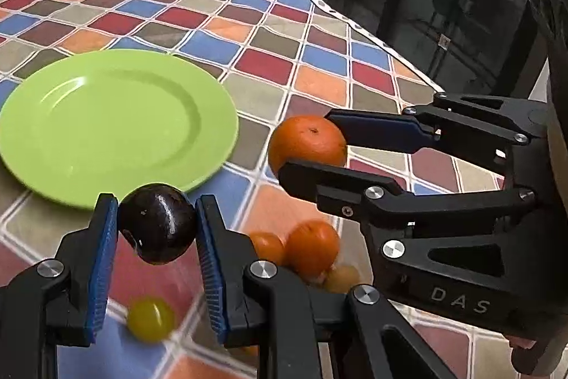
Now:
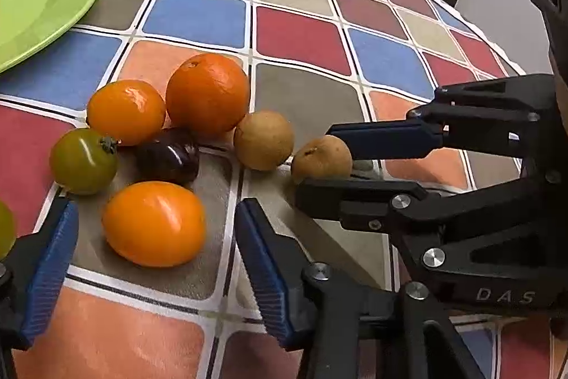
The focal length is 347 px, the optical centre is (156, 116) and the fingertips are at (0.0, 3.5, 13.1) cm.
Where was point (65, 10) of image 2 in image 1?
[211, 149]
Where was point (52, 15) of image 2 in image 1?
[199, 150]
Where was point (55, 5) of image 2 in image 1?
[199, 137]
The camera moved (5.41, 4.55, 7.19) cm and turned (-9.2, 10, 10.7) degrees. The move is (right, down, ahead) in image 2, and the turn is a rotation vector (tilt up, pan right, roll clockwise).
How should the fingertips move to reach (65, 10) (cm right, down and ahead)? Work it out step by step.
Same point in image 1: (211, 149)
Lens distortion: too large to triangulate
Estimated depth ~ 21.2 cm
Right of the camera ~ -5.9 cm
Down from the camera ~ -6.8 cm
Offset = (right, down, depth) - fingertips = (-5.9, -6.8, 21.2) - (0.0, 3.5, 13.1) = (-5.9, -10.3, 8.1) cm
Between the fingers? no
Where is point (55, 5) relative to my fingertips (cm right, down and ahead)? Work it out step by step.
Same point in image 1: (199, 137)
Lens distortion: too large to triangulate
Estimated depth ~ 22.9 cm
Right of the camera ~ -7.1 cm
Down from the camera ~ -7.8 cm
Offset = (right, down, depth) - fingertips = (-7.1, -7.8, 22.9) - (0.0, 3.5, 13.1) = (-7.1, -11.3, 9.8) cm
Between the fingers? no
